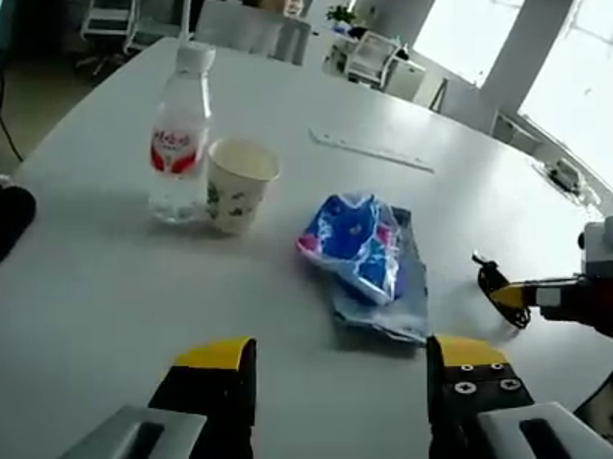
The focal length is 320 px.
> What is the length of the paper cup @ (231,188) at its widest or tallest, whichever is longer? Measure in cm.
9.5 cm
